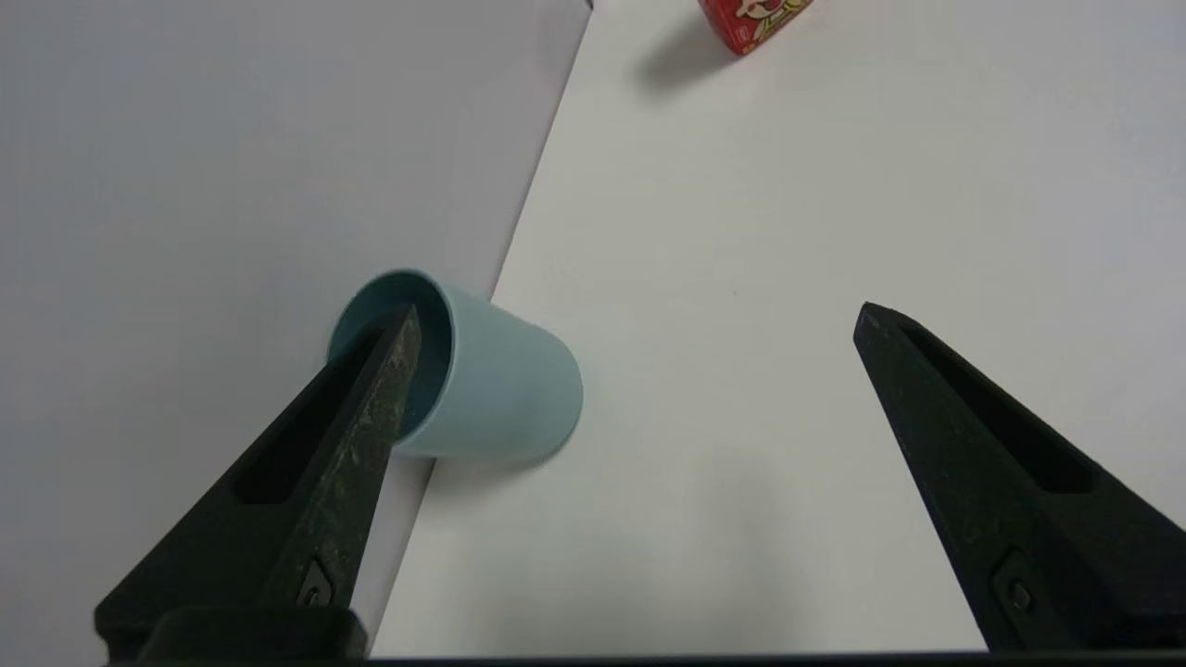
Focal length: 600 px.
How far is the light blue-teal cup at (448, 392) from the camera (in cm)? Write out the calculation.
Actual size ≈ 6.8 cm
Endpoints: (422, 457), (487, 299)
Apparent size = √((487 − 422)² + (457 − 299)²) = 171 px
Depth = focal length × actual size ÷ apparent size = 600 × 6.8 ÷ 171 = 23.9 cm
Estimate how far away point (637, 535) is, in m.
0.281
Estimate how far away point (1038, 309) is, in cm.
22.5
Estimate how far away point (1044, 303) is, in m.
0.225
